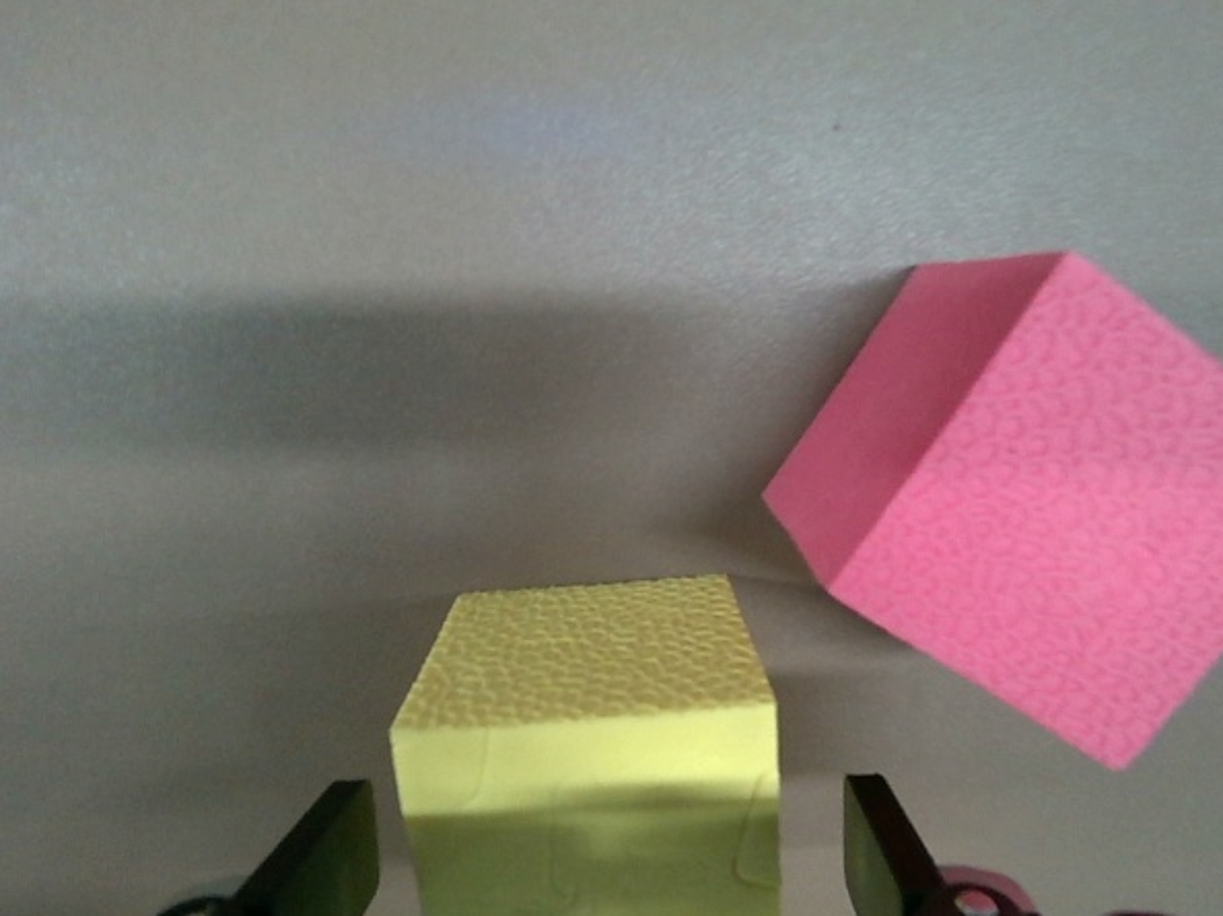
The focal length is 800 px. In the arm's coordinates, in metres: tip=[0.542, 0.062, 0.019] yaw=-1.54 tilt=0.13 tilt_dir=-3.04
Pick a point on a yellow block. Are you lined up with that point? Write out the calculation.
Yellow block: at (587, 795)
Where the gripper would land: (611, 787)
Error right in the image ≈ -0.002 m
Error up in the image ≈ 0.021 m
Image right, in the arm's axes = (cos(yaw), sin(yaw)) = (cos(-1.54), sin(-1.54)) = (0.031, -1.000)
Image up, in the arm's axes = (-sin(yaw), cos(yaw)) = (1.000, 0.031)
Move = error right × image right + error up × image up = -0.002 × (0.031, -1.000) + 0.021 × (1.000, 0.031) = (0.021, 0.003) m
New position = tip + move = (0.542, 0.062) + (0.021, 0.003) = (0.563, 0.065) m
Distance to move = √(0.021² + 0.003²) = 0.021 m
Lined up (within 0.02 m)? 0.021 ≥ 0.02, so no
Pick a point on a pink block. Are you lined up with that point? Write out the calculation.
Pink block: at (1051, 505)
Where the gripper would land: (611, 787)
Error right in the image ≈ 0.066 m
Error up in the image ≈ 0.068 m
Image right, in the arm's axes = (cos(yaw), sin(yaw)) = (cos(-1.54), sin(-1.54)) = (0.031, -1.000)
Image up, in the arm's axes = (-sin(yaw), cos(yaw)) = (1.000, 0.031)
Move = error right × image right + error up × image up = 0.066 × (0.031, -1.000) + 0.068 × (1.000, 0.031) = (0.070, -0.064) m
New position = tip + move = (0.542, 0.062) + (0.070, -0.064) = (0.612, -0.002) m
Distance to move = √(0.070² + (-0.064)²) = 0.095 m
Lined up (within 0.02 m)? 0.095 ≥ 0.02, so no
